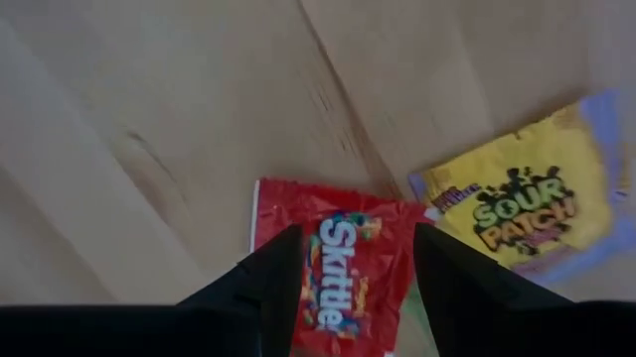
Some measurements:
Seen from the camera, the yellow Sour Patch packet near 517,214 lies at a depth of 13 centimetres.
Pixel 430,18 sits 11 centimetres from the camera.
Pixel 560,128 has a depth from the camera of 12 centimetres.
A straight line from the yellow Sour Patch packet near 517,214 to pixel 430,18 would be 9 centimetres long.
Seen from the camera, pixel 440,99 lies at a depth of 12 centimetres.
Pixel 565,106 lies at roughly 12 centimetres from the camera.
